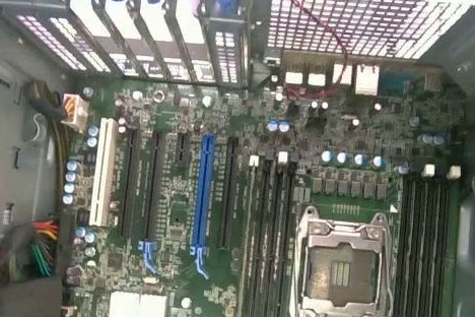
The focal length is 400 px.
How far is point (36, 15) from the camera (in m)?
0.238
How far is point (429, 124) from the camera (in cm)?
32.6
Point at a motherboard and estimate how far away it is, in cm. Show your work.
Position in the image: (273, 215)
Edges: (73, 239), (454, 242)
Size in pixels = √((454 - 73)² + (242 - 239)²) = 381 px
Physical size ≈ 30.6 cm
Depth = focal length · physical size / size in pixels = 400 · 30.6 / 381 = 32.1 cm
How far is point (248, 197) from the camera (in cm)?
32.5
